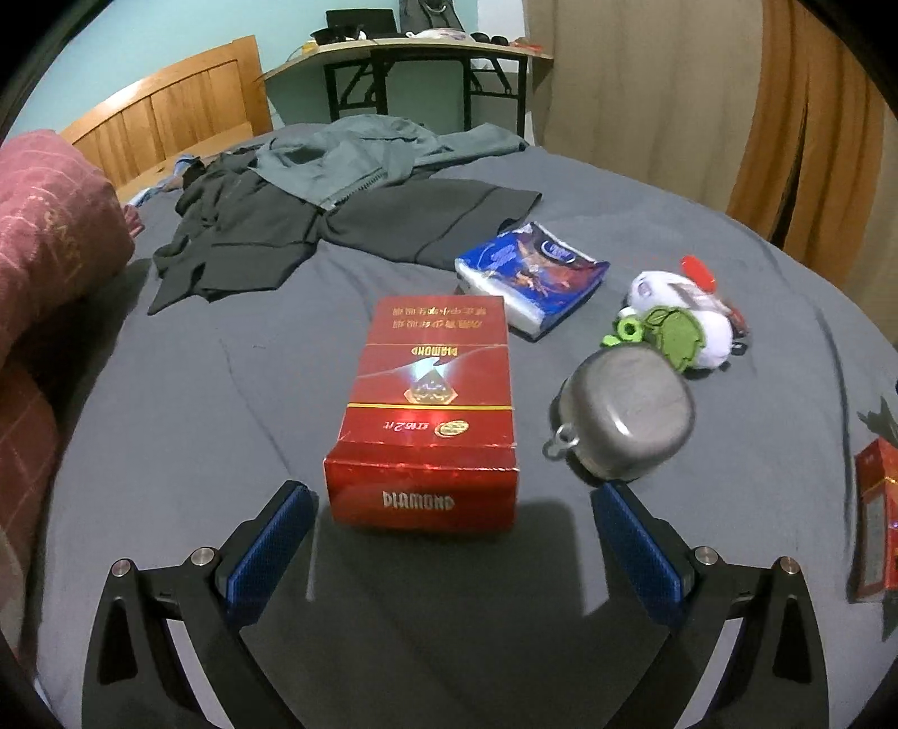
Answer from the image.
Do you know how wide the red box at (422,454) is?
52 millimeters.
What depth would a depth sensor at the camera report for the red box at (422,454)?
95 millimeters.
